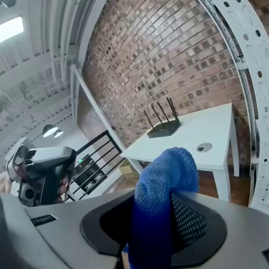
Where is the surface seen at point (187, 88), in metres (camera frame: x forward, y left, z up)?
(0.748, -0.431, 0.402)

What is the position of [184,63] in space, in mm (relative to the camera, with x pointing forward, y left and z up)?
(648, -367, 567)

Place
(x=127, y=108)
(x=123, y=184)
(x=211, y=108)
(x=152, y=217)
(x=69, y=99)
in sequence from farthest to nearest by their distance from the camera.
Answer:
(x=69, y=99), (x=123, y=184), (x=127, y=108), (x=211, y=108), (x=152, y=217)

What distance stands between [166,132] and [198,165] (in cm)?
37.5

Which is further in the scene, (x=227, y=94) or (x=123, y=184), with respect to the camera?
(x=123, y=184)

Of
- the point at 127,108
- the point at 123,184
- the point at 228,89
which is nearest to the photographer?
the point at 228,89

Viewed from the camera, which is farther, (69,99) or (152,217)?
(69,99)

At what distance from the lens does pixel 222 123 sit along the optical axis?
0.405m

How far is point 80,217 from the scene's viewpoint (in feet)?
0.167

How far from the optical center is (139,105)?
1337mm

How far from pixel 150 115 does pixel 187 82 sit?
638 millimetres

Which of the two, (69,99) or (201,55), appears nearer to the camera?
(201,55)

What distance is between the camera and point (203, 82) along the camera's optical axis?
61.7 centimetres

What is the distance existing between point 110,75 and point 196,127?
143.6cm

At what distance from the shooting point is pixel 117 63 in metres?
1.189

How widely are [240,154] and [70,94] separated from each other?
462.0 cm

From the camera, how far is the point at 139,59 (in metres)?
0.924

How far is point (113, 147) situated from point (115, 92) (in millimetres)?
1327

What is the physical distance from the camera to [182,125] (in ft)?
2.310

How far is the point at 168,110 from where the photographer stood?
3.337ft

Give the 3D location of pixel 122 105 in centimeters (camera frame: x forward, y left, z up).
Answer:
(162.4, 19.5, 45.7)

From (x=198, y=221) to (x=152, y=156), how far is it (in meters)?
0.527

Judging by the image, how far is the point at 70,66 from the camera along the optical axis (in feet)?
6.195
